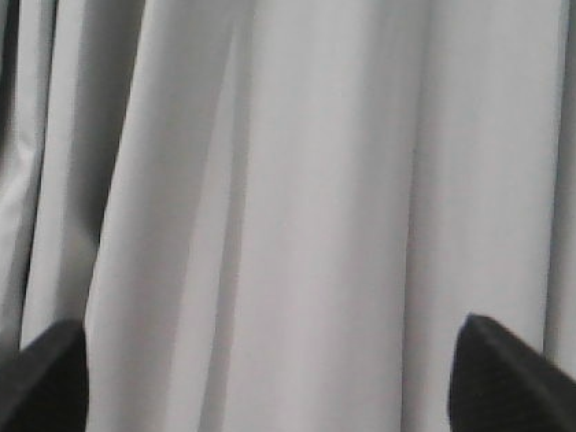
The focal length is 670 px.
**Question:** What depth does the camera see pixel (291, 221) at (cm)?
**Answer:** 61.1 cm

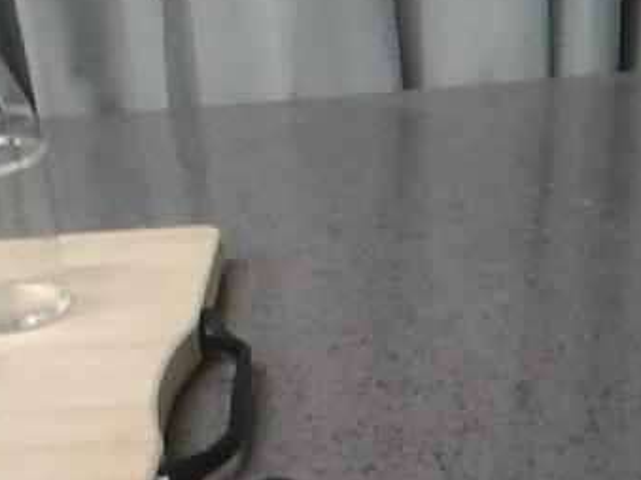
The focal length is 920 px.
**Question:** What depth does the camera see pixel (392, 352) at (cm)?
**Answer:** 33.9 cm

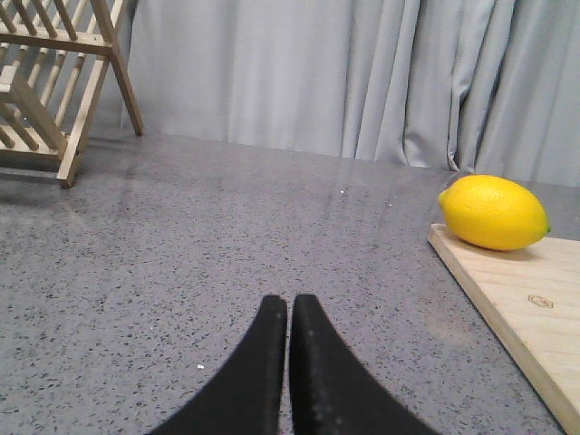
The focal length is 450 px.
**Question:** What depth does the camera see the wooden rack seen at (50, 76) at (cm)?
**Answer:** 52.2 cm

